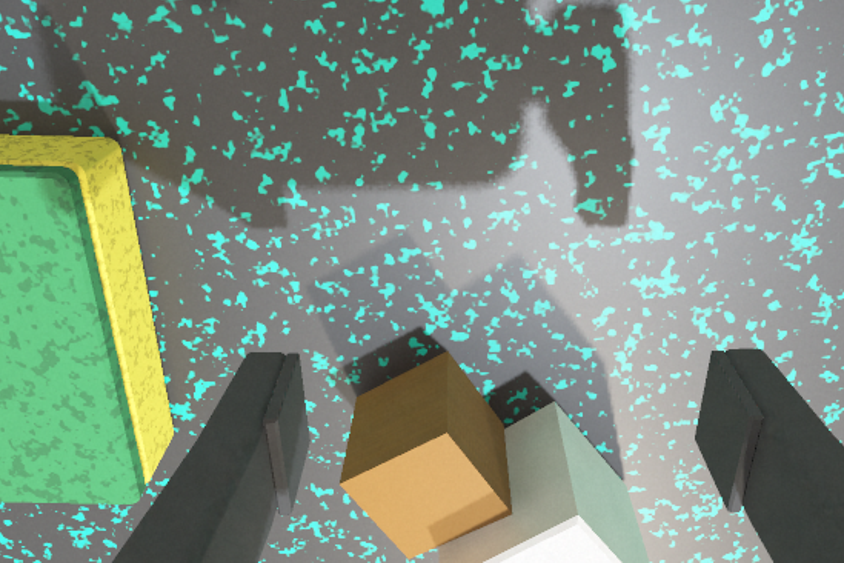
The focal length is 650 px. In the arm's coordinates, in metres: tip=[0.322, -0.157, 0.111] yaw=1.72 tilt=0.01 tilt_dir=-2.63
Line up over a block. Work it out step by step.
Block: at (428, 457)
Spot straight below the gripper: (488, 249)
Offset right in the image ≈ -0.017 m
Offset up in the image ≈ -0.043 m
Image right, in the arm's axes = (cos(yaw), sin(yaw)) = (cos(1.72), sin(1.72)) = (-0.149, 0.989)
Image up, in the arm's axes = (-sin(yaw), cos(yaw)) = (-0.989, -0.149)
Move = offset right × image right + offset up × image up = -0.017 × (-0.149, 0.989) + (-0.043) × (-0.989, -0.149) = (0.045, -0.010) m
New position = tip + move = (0.322, -0.157) + (0.045, -0.010) = (0.367, -0.167) m
Distance to move = √(0.045² + (-0.010)²) = 0.046 m
Lined up before the move (within 0.02 m)? 0.046 ≥ 0.02, so no
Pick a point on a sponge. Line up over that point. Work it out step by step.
Sponge: at (54, 326)
Spot straight below the gripper: (488, 249)
Offset right in the image ≈ -0.108 m
Offset up in the image ≈ -0.006 m
Image right, in the arm's axes = (cos(yaw), sin(yaw)) = (cos(1.72), sin(1.72)) = (-0.149, 0.989)
Image up, in the arm's axes = (-sin(yaw), cos(yaw)) = (-0.989, -0.149)
Move = offset right × image right + offset up × image up = -0.108 × (-0.149, 0.989) + (-0.006) × (-0.989, -0.149) = (0.022, -0.106) m
New position = tip + move = (0.322, -0.157) + (0.022, -0.106) = (0.344, -0.263) m
Distance to move = √(0.022² + (-0.106)²) = 0.108 m
Lined up before the move (within 0.02 m)? 0.108 ≥ 0.02, so no
